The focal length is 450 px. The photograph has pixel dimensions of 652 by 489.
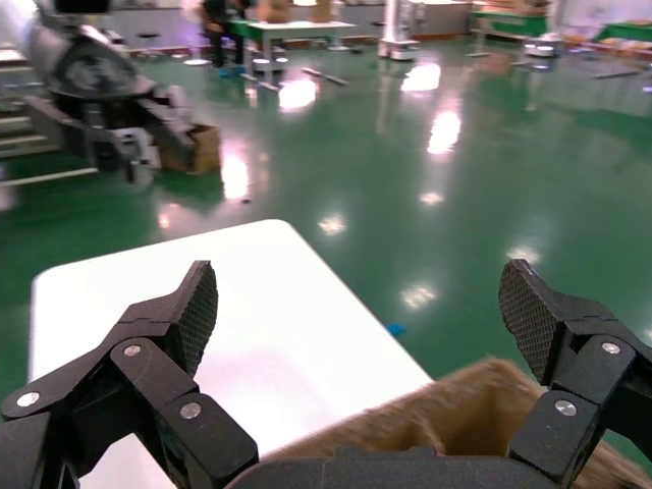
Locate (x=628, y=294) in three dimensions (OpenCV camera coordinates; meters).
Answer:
(1.350, 0.226, 1.959)

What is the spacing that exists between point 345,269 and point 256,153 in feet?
5.411

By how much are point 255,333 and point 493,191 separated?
8.158 feet

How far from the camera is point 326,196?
286.0 centimetres

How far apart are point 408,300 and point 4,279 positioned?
1869 millimetres

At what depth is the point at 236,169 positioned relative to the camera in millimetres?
3198

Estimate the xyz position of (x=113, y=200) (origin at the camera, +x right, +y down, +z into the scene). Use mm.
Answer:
(-1322, -275, 2768)

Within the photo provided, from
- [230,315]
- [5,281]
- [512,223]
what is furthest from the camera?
[512,223]

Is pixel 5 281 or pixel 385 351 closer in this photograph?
pixel 385 351

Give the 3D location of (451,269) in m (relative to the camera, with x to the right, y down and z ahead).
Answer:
(0.617, 0.123, 2.176)

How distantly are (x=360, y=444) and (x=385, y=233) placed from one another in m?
2.157

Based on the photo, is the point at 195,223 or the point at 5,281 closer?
the point at 5,281

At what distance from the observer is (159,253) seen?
101.5 centimetres

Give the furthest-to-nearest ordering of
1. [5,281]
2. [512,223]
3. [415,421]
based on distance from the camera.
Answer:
[512,223]
[5,281]
[415,421]

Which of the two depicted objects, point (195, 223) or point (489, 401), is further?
point (195, 223)

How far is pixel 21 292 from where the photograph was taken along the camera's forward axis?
198.8 cm

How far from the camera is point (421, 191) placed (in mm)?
2922

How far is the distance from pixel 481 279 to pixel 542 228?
26.23 inches

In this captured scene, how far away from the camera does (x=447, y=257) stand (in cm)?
226.9

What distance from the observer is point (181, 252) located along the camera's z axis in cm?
102.3

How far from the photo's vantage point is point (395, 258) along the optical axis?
7.414 feet

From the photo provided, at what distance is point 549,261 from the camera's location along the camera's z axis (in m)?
2.204

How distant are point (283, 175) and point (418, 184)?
0.927 meters
